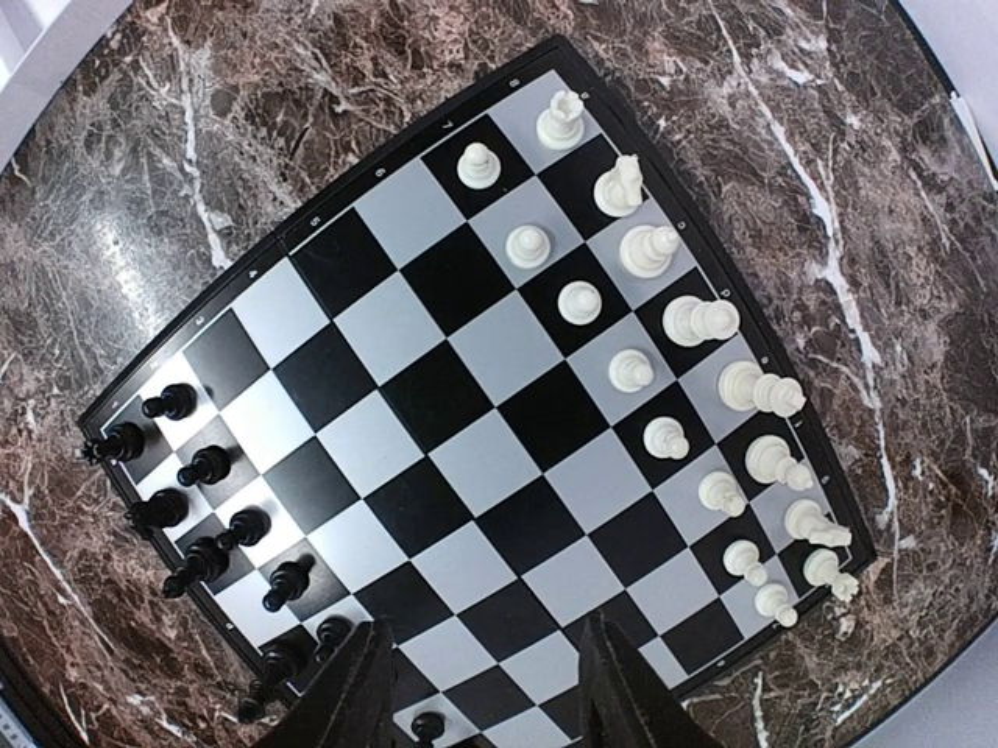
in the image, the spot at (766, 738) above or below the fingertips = below
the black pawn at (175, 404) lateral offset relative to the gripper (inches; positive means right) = -5.1
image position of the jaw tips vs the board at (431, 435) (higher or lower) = lower
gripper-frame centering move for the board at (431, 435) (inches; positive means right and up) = -0.8, -0.8
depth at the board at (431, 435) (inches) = 7.9
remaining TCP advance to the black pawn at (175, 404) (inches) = 4.3
